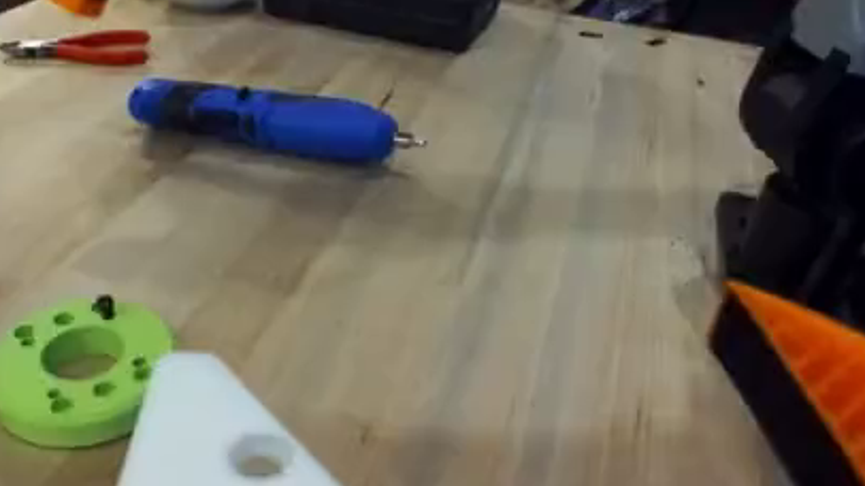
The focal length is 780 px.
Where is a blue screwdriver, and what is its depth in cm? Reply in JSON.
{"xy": [301, 124], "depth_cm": 56.2}
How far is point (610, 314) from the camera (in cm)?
46.0
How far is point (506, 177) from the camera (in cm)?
58.5
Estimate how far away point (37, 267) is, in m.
0.459
